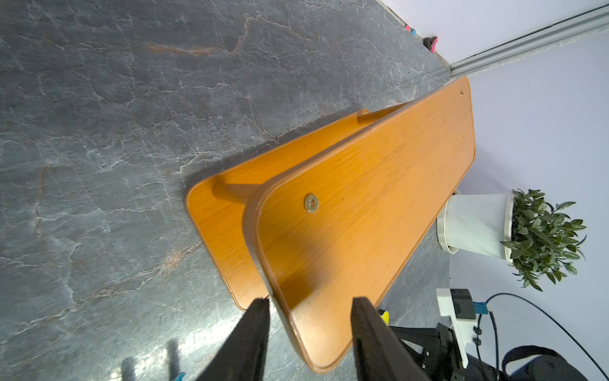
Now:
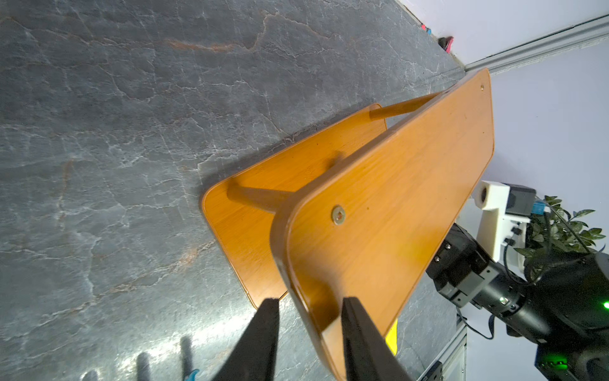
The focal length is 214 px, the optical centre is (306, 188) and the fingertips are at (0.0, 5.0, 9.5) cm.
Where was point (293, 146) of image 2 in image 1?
[279, 147]
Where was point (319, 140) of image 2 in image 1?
[307, 142]
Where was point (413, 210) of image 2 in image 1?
[390, 206]
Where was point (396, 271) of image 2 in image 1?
[374, 262]
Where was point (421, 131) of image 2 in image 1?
[398, 130]
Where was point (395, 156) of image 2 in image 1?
[368, 154]
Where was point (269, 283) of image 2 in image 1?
[254, 283]
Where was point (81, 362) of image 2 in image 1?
[62, 369]
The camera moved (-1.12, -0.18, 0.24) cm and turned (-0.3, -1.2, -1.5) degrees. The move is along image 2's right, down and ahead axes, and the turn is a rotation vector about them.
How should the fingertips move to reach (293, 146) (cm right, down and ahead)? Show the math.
Same point in image 1: (279, 147)
Lens distortion: small
Without the rotation = (279, 147) rotated by (0.3, 1.2, 1.5) degrees = (285, 145)
Shift in x = 285 - 293 = -8 px, too small to triangulate
Depth by eye ~ 24.1 cm
Right of the camera ~ -1.5 cm
Down from the camera ~ -4.4 cm
From the fingertips = (right, down, depth) - fingertips = (-1.5, -4.4, 24.1) - (0.0, 5.0, 9.5) = (-1.5, -9.4, 14.6) cm
Is that point where the fingertips would close? no
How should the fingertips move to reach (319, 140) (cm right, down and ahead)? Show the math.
Same point in image 1: (307, 142)
Lens distortion: small
Without the rotation = (307, 142) rotated by (0.3, 1.2, 1.5) degrees = (313, 141)
Shift in x = 313 - 319 = -6 px, too small to triangulate
Depth by eye ~ 26.4 cm
Right of the camera ~ 1.6 cm
Down from the camera ~ -5.5 cm
From the fingertips = (right, down, depth) - fingertips = (1.6, -5.5, 26.4) - (0.0, 5.0, 9.5) = (1.6, -10.5, 16.9) cm
Is that point where the fingertips would close? no
